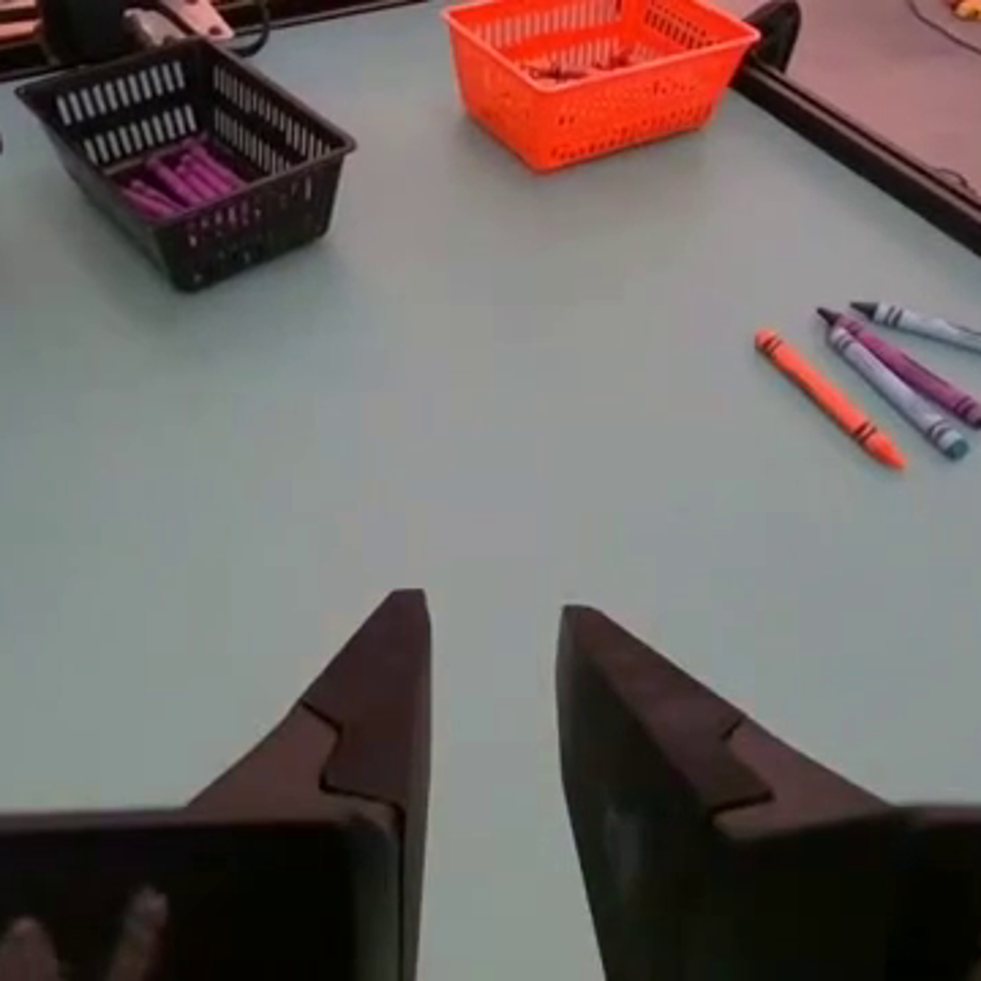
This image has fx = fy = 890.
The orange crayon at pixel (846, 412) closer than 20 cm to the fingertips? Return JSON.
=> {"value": false}
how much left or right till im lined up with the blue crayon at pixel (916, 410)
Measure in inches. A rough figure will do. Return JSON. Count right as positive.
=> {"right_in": 8}
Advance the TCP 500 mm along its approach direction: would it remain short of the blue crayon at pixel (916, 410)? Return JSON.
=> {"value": false}
